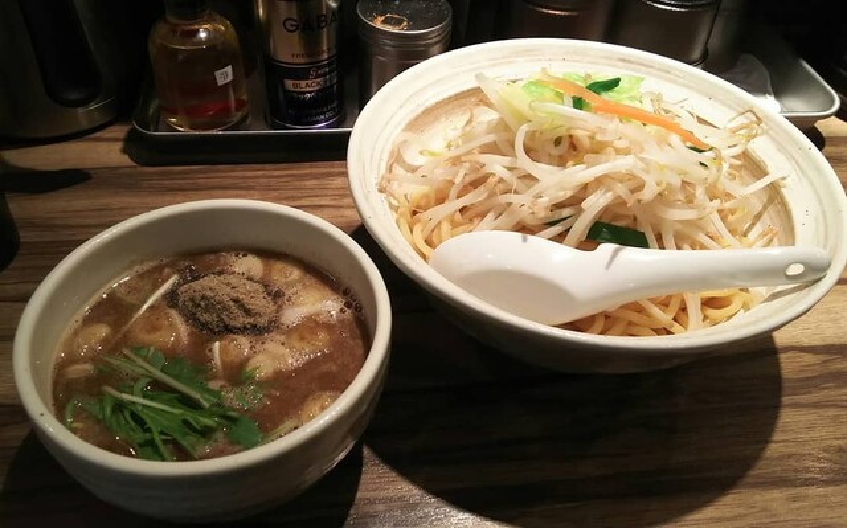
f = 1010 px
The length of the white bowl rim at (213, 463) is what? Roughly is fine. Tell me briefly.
Roughly 13 cm.
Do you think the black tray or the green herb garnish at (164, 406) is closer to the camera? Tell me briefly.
Should be the green herb garnish.
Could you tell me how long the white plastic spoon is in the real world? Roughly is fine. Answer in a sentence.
It's 17 cm long.
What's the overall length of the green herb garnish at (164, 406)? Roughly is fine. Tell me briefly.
Best guess, 7 cm.
